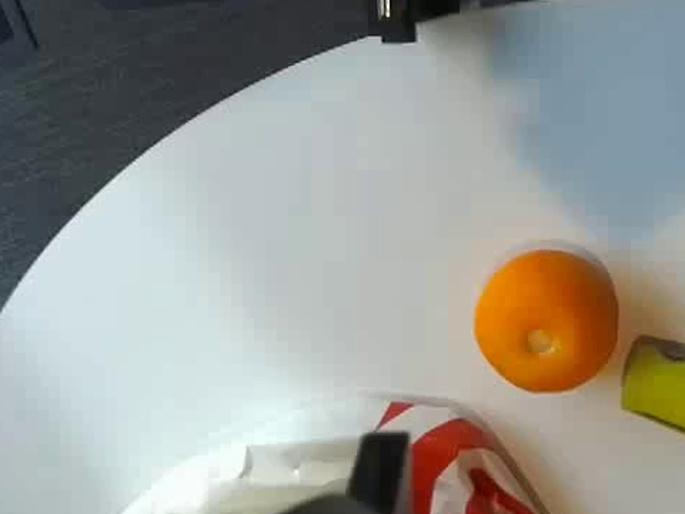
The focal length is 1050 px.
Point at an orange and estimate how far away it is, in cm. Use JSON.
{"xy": [547, 309], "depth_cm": 53.4}
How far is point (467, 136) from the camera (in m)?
0.568
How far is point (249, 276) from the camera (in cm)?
62.0
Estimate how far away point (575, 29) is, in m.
0.539
